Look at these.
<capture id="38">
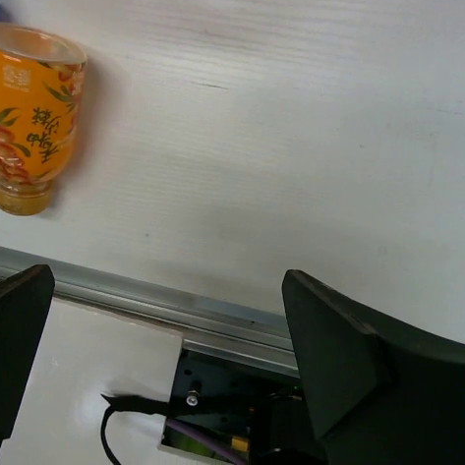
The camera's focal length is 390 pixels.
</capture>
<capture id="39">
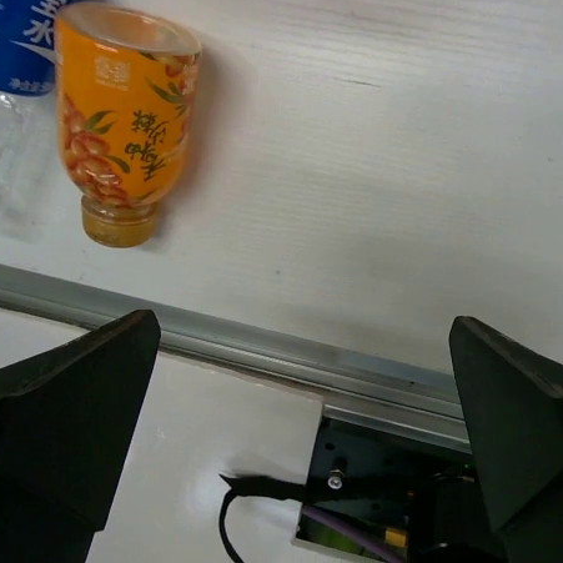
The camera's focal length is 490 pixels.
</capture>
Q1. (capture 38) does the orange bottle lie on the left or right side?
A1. left

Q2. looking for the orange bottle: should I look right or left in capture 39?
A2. left

